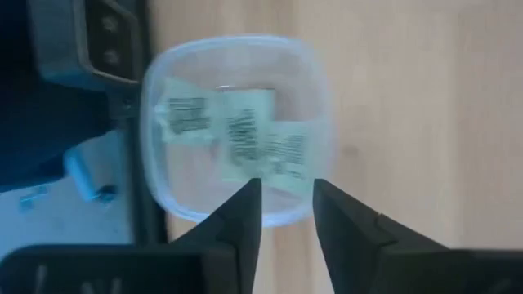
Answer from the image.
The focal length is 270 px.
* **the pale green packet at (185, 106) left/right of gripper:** left
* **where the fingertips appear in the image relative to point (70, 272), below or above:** above
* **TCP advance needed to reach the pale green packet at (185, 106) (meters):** 0.03
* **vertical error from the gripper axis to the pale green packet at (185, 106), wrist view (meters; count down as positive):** -0.03
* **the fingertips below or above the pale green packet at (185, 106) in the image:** below
